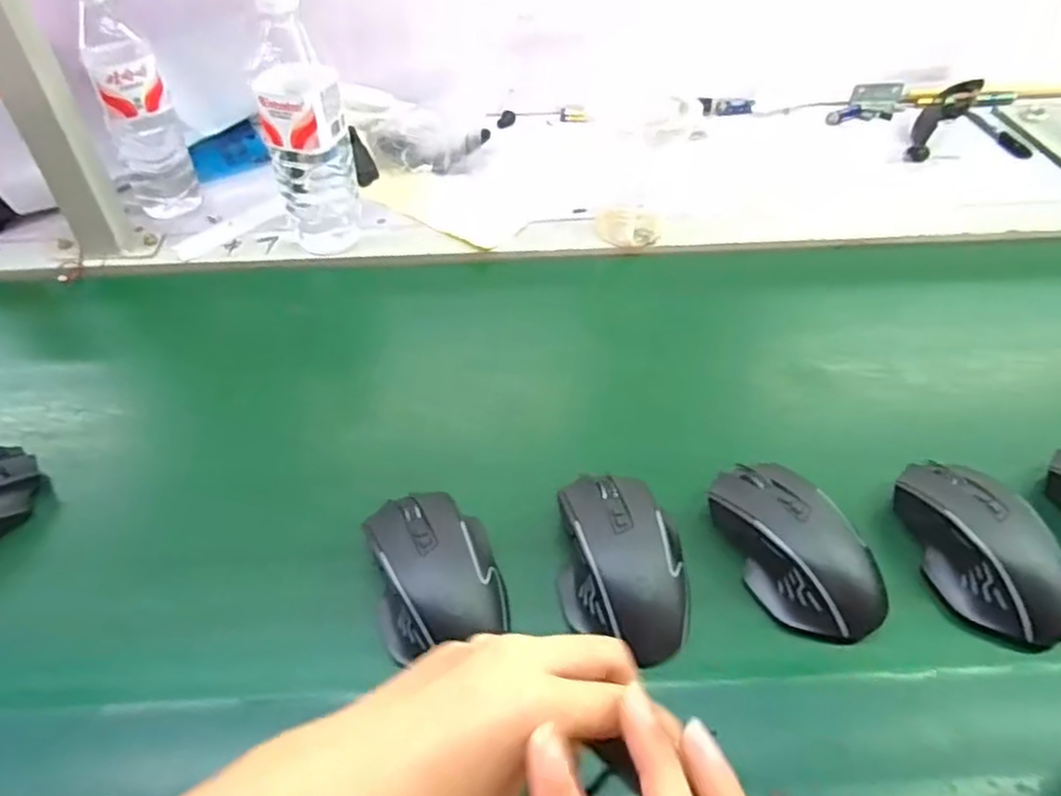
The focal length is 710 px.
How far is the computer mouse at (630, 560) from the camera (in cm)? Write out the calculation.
Edges: (637, 480), (640, 667)
Physical size ≈ 11.1 cm
Size in pixels = √((640 − 637)² + (667 − 480)²) = 187 px
Distance = focal length × physical size ÷ size in pixels = 710 × 11.1 ÷ 187 = 42.1 cm
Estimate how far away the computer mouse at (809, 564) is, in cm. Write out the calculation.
Edges: (735, 467), (862, 640)
Physical size ≈ 12.8 cm
Size in pixels = √((862 − 735)² + (640 − 467)²) = 215 px
Distance = focal length × physical size ÷ size in pixels = 710 × 12.8 ÷ 215 = 42.3 cm
